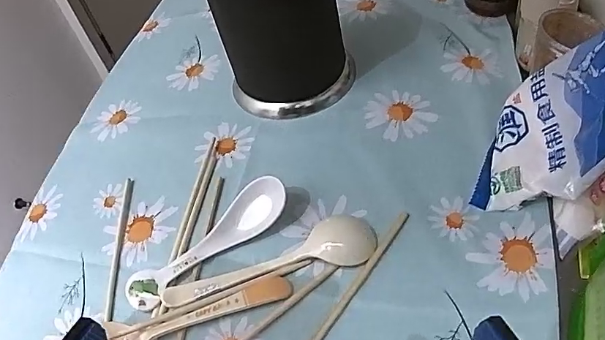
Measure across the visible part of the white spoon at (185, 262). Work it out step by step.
Real span ≈ 14.1 cm
Endpoints: (132, 305), (283, 186)
Apparent span = √((283 - 132)² + (305 - 186)²) = 192 px
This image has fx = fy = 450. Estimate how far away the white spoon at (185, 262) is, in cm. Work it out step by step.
Distance = focal length × real span / apparent span = 450 × 14.1 / 192 = 33.0 cm
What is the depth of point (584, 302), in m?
0.228
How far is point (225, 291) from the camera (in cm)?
30.2
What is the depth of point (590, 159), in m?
0.221
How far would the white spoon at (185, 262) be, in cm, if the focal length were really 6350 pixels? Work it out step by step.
Distance = focal length × real span / apparent span = 6350 × 14.1 / 192 = 466.3 cm
